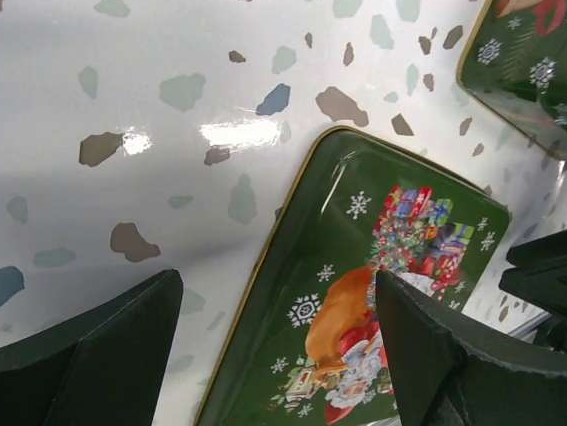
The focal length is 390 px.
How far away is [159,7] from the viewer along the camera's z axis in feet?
0.373

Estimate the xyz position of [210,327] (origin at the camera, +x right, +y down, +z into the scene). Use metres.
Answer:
(-0.032, 0.050, 0.173)

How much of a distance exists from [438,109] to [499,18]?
47 mm

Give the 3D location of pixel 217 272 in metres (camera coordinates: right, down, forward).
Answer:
(-0.027, 0.025, 0.163)

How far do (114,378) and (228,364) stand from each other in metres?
0.092

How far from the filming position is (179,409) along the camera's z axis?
18.3 cm

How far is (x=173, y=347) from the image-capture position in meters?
0.167

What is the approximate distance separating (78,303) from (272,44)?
0.369ft

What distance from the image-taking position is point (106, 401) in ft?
0.296

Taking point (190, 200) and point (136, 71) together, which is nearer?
point (136, 71)

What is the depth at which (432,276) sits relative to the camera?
22.2 cm

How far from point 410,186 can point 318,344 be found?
0.089m

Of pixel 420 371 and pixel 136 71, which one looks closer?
pixel 420 371

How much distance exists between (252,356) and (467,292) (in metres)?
0.162

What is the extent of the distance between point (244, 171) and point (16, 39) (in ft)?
0.255

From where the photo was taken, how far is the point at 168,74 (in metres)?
0.122

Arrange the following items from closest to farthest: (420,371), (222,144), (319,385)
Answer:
1. (420,371)
2. (222,144)
3. (319,385)

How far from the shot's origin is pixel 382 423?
30.3 cm

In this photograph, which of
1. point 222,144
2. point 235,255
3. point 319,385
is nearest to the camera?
point 222,144

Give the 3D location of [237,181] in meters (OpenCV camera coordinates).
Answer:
(-0.018, -0.012, 0.150)

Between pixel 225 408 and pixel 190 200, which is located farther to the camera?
pixel 225 408

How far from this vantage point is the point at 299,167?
16.3 centimetres

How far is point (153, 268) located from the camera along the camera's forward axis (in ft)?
0.482
